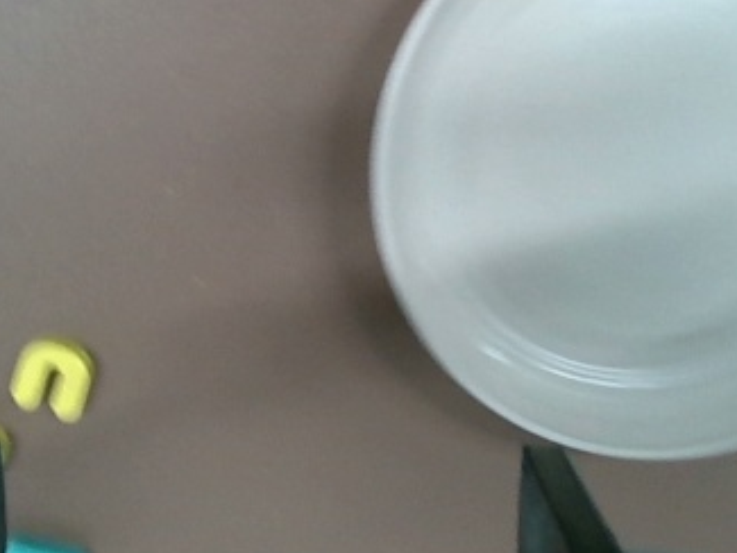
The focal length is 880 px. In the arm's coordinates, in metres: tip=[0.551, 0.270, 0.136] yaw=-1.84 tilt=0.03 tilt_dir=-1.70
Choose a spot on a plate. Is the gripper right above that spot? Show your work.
Plate: at (681, 157)
Spot straight below the gripper: (280, 272)
Gap right in the picture ≈ 0.138 m
Gap up in the picture ≈ 0.038 m
Picture right, in the arm's axes = (cos(yaw), sin(yaw)) = (cos(-1.84), sin(-1.84)) = (-0.266, -0.964)
Picture up, in the arm's axes = (-sin(yaw), cos(yaw)) = (0.964, -0.266)
Move = gap right × picture right + gap up × picture up = 0.138 × (-0.266, -0.964) + 0.038 × (0.964, -0.266) = (0.000, -0.143) m
Target = tip + move = (0.551, 0.270) + (0.000, -0.143) = (0.551, 0.127) m
Length of the move = √(0.000² + (-0.143)²) = 0.143 m
Lined up (within 0.02 m)? 0.143 ≥ 0.02, so no
